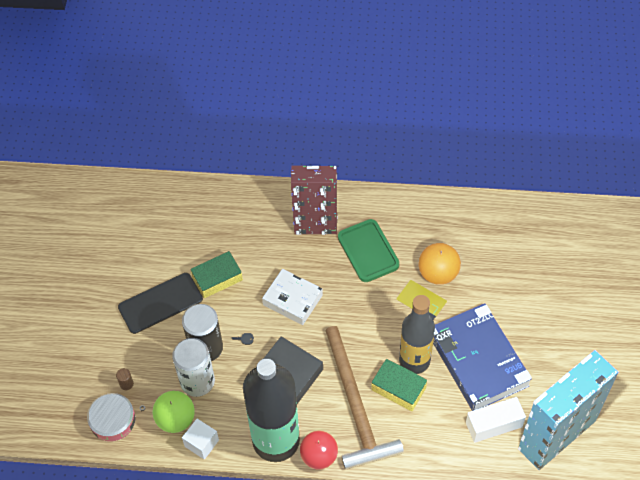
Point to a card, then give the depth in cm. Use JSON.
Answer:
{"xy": [419, 289], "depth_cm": 232.1}

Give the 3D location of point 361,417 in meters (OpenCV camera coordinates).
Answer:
(0.076, 0.325, 2.156)

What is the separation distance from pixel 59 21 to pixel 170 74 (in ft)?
1.453

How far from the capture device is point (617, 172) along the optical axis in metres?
3.500

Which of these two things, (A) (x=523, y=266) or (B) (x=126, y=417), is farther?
(A) (x=523, y=266)

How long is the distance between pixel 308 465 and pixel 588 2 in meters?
2.292

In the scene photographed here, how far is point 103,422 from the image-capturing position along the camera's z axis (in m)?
2.151

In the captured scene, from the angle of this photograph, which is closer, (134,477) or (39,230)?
(39,230)

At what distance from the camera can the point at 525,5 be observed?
12.631 feet

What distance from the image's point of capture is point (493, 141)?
3.567 metres

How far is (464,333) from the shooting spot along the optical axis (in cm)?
223.1

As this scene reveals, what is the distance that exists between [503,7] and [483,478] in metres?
2.121

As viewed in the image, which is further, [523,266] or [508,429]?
[523,266]

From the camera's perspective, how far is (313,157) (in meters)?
3.549

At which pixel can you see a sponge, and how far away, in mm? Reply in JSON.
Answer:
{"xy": [216, 274], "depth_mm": 2308}

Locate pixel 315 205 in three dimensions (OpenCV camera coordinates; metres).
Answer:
(-0.009, -0.067, 2.300)

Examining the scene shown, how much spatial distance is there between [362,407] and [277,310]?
266mm

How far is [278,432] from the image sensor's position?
6.640ft

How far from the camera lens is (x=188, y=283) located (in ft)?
7.644
